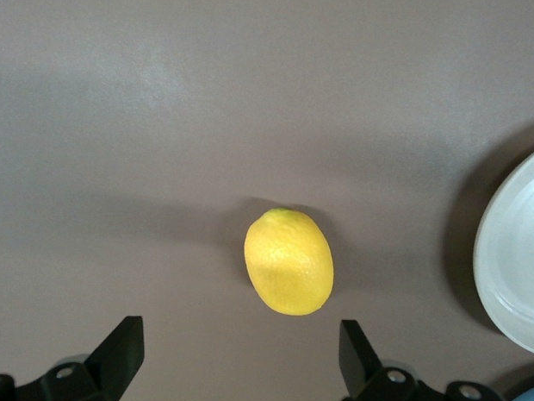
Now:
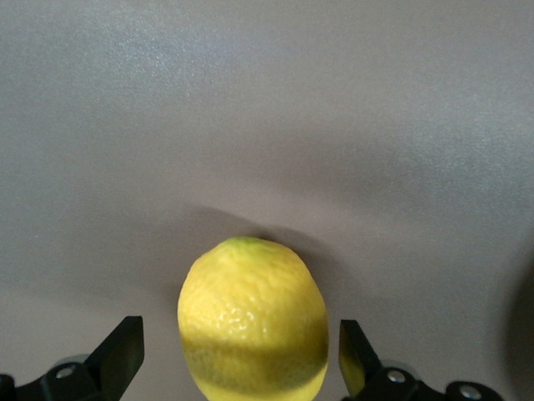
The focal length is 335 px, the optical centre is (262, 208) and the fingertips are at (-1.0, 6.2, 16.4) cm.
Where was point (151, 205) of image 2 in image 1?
[211, 200]
